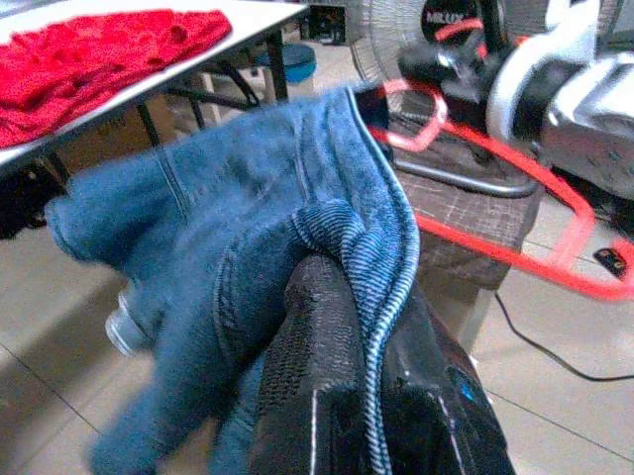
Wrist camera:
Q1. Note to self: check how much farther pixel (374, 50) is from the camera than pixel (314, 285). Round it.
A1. 79 centimeters

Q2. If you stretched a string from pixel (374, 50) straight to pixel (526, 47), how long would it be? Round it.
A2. 70 centimeters

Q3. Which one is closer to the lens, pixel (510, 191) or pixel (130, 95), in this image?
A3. Pixel (130, 95)

